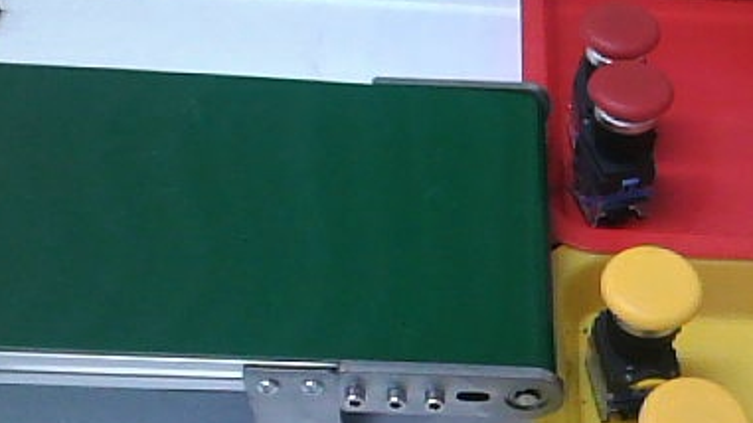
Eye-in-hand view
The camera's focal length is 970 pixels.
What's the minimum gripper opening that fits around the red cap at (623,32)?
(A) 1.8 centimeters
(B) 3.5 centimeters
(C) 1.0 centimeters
(B)
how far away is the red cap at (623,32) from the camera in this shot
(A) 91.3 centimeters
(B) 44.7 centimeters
(B)
